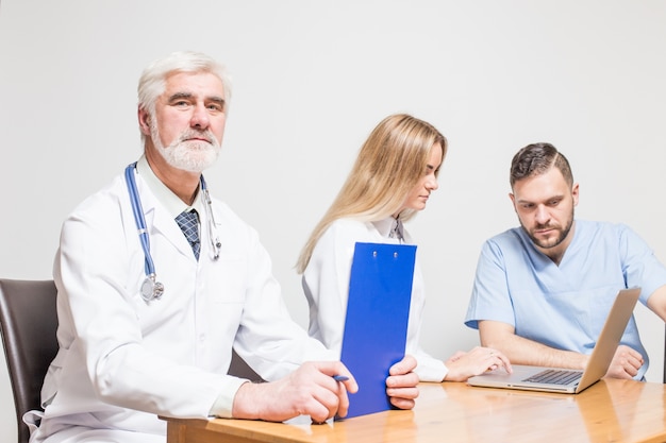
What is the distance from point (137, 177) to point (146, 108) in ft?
0.62

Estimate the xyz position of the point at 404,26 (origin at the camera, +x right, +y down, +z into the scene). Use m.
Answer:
(0.30, -0.82, 3.40)

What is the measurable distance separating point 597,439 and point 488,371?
0.74m

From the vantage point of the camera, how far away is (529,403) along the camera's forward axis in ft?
5.49

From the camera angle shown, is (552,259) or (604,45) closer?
(552,259)

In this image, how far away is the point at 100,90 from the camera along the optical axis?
10.3 feet

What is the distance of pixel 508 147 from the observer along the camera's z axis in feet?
11.2

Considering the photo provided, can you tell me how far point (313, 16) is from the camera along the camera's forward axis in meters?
3.32

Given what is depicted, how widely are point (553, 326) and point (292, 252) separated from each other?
1.09 meters

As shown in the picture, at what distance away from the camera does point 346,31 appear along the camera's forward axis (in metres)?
3.35

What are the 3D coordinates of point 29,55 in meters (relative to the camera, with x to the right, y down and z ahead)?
(-1.15, -0.63, 3.08)

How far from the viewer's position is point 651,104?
3.44 meters

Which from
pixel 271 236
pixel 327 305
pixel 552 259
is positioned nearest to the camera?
pixel 327 305

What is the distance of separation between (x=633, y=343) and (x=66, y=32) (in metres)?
2.34

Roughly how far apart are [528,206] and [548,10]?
48.2 inches

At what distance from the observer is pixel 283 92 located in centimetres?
328

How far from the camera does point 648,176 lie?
3434mm

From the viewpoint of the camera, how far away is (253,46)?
3260mm

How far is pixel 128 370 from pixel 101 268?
10.3 inches

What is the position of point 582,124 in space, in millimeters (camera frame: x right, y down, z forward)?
(1059, -411, 3449)

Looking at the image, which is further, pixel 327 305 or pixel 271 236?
pixel 271 236

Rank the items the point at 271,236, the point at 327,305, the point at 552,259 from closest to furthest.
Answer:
1. the point at 327,305
2. the point at 552,259
3. the point at 271,236
